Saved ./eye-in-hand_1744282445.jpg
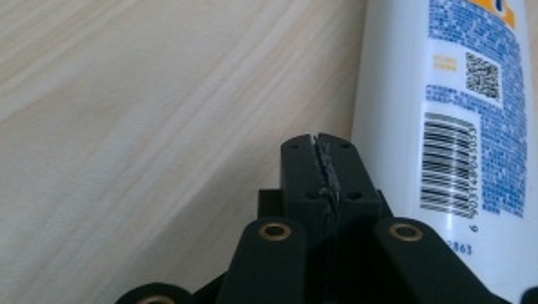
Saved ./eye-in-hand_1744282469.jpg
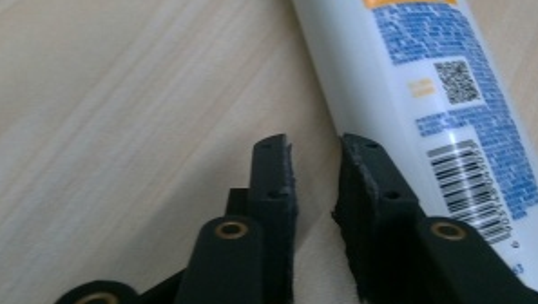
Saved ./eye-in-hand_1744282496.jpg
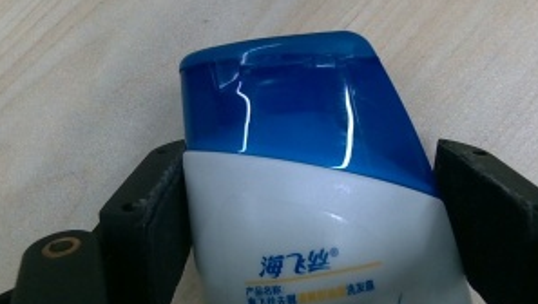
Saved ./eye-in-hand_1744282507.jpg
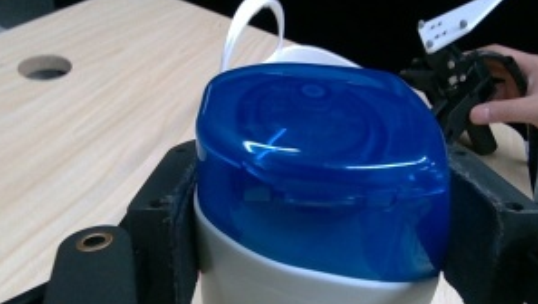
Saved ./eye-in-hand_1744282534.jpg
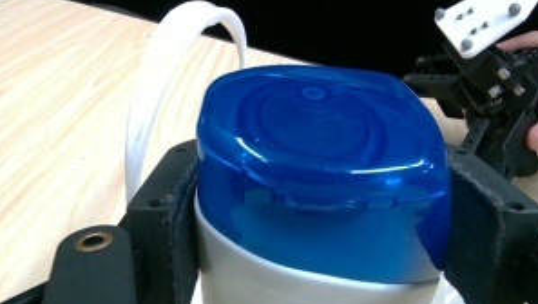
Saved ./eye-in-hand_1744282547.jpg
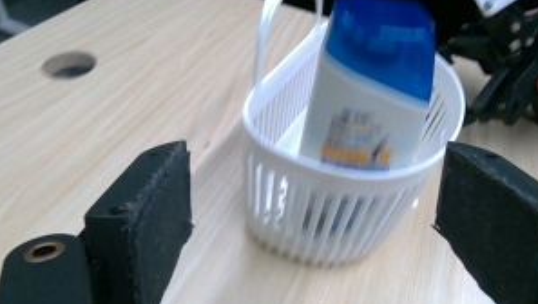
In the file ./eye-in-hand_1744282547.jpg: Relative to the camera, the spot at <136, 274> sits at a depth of 0.070 m.
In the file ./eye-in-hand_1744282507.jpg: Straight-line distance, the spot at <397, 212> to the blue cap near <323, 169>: 0.016 m.
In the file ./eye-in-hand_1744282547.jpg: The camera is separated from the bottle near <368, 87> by 0.191 m.
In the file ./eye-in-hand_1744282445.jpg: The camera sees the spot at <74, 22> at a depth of 0.134 m.
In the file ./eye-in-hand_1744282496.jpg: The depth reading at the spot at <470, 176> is 0.076 m.
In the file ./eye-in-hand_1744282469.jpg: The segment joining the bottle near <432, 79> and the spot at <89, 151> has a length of 0.101 m.
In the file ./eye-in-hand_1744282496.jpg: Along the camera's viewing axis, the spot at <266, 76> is 0.075 m out.
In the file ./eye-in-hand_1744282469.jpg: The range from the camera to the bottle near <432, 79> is 0.102 m.
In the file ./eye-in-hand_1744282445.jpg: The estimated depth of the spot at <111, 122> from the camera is 0.126 m.
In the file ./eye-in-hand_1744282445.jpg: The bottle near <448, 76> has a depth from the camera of 0.115 m.
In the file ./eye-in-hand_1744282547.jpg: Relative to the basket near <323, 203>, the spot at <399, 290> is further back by 0.043 m.
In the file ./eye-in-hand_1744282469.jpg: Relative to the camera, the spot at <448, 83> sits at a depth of 0.103 m.
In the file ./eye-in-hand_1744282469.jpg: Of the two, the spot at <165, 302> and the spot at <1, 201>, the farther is the spot at <1, 201>.
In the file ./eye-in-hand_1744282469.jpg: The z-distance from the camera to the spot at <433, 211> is 0.097 m.
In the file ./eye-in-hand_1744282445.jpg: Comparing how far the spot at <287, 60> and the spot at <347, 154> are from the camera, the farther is the spot at <287, 60>.
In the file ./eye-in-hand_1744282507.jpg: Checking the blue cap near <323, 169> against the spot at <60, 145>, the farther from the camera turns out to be the spot at <60, 145>.
